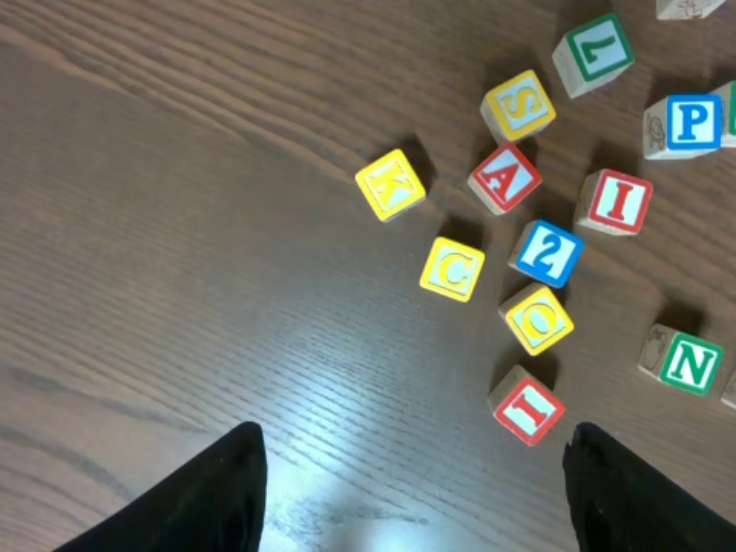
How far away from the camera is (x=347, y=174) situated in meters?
0.309

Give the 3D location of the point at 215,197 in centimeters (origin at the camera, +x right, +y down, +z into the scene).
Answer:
(-9.4, -4.9, 31.9)

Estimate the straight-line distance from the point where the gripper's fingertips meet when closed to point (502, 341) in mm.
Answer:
223

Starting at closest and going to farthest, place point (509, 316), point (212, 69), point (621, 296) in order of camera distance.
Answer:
point (509, 316) < point (621, 296) < point (212, 69)

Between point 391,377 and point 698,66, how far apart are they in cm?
26.6

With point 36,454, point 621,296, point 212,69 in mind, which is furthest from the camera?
point 36,454

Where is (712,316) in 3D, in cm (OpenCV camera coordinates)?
(21.2, 2.5, 28.8)

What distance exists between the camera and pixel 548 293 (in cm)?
27.0

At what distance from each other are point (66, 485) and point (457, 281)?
291 millimetres

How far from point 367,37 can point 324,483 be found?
0.921 feet

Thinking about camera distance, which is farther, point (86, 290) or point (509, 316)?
point (86, 290)

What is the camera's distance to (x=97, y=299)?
333 millimetres

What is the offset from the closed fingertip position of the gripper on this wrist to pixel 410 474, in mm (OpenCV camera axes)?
(20, 93, 221)

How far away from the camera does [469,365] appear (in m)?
0.307

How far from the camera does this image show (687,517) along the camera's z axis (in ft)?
0.194

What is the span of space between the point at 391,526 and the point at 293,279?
0.171m

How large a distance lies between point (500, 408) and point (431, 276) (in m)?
0.085

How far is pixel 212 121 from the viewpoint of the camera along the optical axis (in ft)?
1.039

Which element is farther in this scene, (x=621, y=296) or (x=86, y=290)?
(x=86, y=290)

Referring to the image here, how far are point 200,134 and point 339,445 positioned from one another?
21.4cm

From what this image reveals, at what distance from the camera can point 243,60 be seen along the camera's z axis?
312 mm

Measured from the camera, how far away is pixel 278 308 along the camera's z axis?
0.319 meters

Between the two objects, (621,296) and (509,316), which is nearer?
(509,316)

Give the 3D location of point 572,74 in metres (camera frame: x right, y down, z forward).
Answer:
(0.115, -0.114, 0.270)

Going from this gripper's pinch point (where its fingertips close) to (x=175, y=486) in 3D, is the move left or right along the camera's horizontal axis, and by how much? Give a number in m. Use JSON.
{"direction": "left", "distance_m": 0.035}

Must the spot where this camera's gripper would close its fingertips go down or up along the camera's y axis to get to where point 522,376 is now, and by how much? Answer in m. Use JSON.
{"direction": "down", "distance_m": 0.024}

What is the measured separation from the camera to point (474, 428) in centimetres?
31.0
